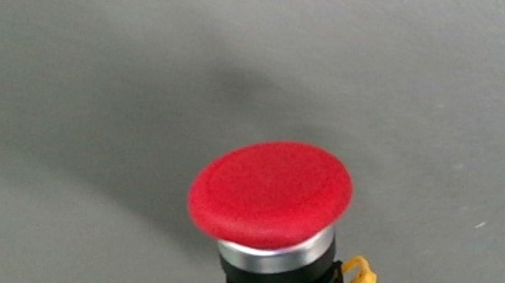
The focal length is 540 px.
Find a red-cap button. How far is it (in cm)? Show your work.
Pixel: (267, 195)
Endpoints: (189, 195), (351, 195)
Span in pixels = 351 - 189 = 162 px
Actual span ~ 3.8 cm
Distance from the camera = focal length * actual span / span in pixels = 540 * 3.8 / 162 = 12.7 cm
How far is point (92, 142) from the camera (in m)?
0.185
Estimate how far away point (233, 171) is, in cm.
13.0
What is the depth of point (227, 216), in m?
0.117
